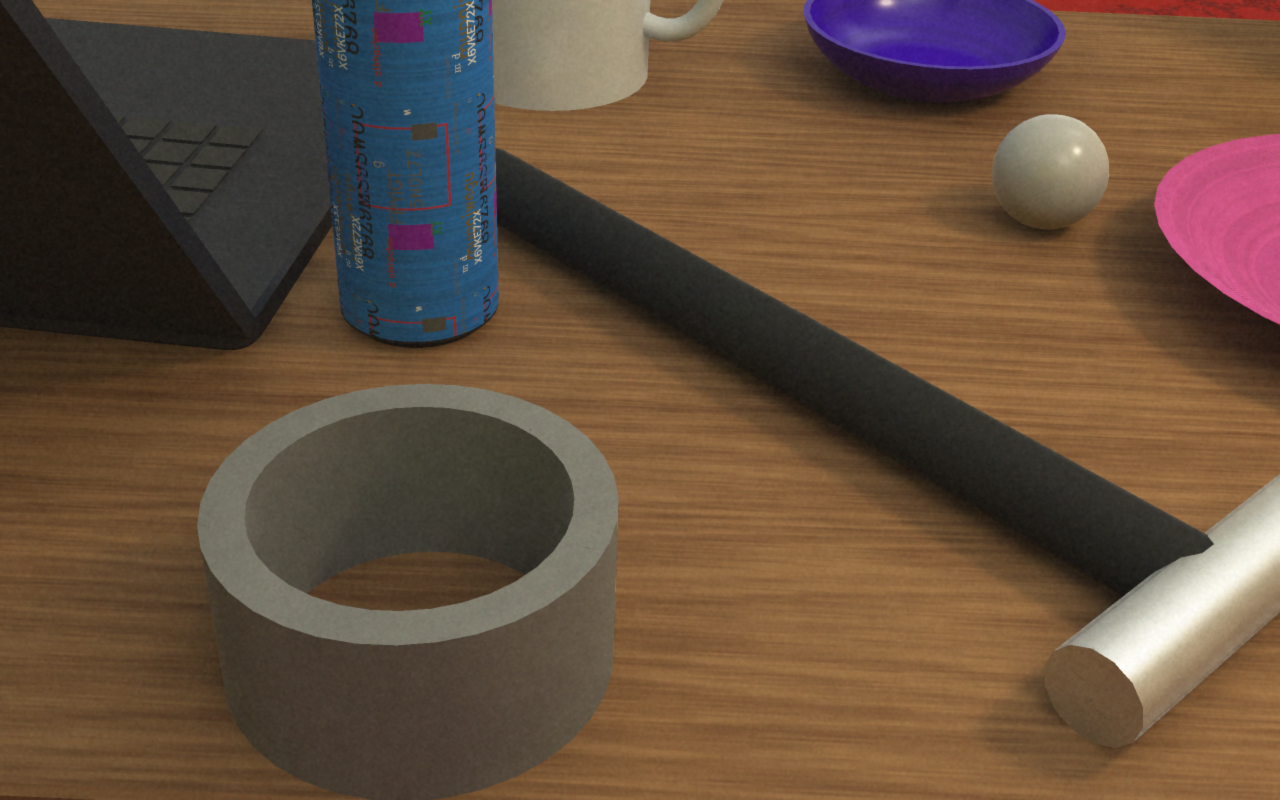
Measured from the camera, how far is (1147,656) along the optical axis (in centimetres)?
35.1

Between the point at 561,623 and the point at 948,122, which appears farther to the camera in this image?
the point at 948,122

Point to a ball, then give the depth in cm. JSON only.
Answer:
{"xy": [1050, 171], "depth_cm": 55.0}

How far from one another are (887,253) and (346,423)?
0.821 feet

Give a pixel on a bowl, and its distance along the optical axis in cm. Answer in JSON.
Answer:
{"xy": [936, 44], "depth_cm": 72.0}

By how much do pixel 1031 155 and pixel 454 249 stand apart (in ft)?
0.72

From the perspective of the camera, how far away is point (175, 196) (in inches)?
21.61

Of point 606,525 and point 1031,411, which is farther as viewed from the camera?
point 1031,411

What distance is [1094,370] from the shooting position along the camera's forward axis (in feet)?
1.63

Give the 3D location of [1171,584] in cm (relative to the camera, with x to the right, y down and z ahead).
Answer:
(13.0, 4.5, 37.0)

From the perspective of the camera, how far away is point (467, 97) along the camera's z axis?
451 mm

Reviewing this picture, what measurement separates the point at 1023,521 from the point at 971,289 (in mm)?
147

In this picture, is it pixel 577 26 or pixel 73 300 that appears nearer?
pixel 73 300

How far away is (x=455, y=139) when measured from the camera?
45.5 centimetres

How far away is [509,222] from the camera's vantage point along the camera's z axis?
54.6 cm

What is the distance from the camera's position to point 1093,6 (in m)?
2.63

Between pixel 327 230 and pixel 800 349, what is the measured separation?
19.3 cm

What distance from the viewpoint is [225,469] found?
36.0 cm

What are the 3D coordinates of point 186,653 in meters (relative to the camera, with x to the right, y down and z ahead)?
(-0.113, 0.063, 0.377)
